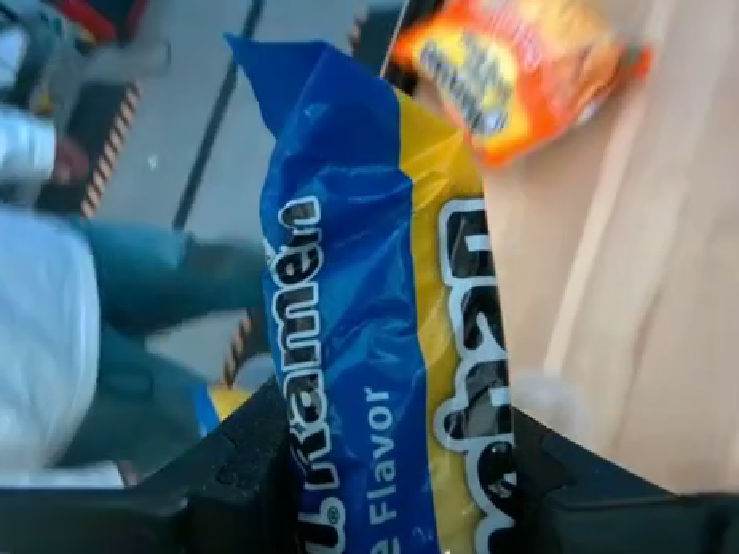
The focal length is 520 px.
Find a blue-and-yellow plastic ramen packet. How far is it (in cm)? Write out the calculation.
Pixel: (375, 320)
Edge pixels: (265, 319), (496, 287)
Size in pixels = sqrt((496 - 265)^2 + (319 - 287)^2) = 233 px
True size: about 3.3 cm
Depth = focal length * true size / size in pixels = 520 * 3.3 / 233 = 7.4 cm
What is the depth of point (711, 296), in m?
0.270
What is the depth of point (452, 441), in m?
0.068
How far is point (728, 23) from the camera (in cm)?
30.1
